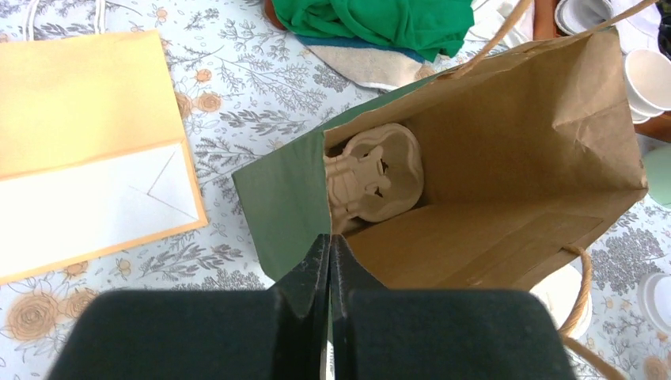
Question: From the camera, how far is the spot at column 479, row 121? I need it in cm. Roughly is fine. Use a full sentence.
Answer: The spot at column 479, row 121 has a depth from the camera of 28 cm.

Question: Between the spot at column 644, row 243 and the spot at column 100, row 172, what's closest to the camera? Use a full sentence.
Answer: Looking at the spot at column 644, row 243 and the spot at column 100, row 172, the camera sits closer to the spot at column 100, row 172.

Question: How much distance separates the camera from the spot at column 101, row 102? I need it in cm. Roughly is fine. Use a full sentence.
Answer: Along the camera's viewing axis, the spot at column 101, row 102 is 40 cm out.

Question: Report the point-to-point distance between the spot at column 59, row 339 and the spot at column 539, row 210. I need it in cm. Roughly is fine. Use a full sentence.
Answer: The distance from the spot at column 59, row 339 to the spot at column 539, row 210 is 45 cm.

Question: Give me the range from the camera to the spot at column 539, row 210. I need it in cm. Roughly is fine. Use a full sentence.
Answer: Measured from the camera, the spot at column 539, row 210 is 25 cm away.

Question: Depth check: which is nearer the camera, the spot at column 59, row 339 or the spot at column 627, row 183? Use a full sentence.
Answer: Between the spot at column 59, row 339 and the spot at column 627, row 183, the lens is nearest to the spot at column 627, row 183.

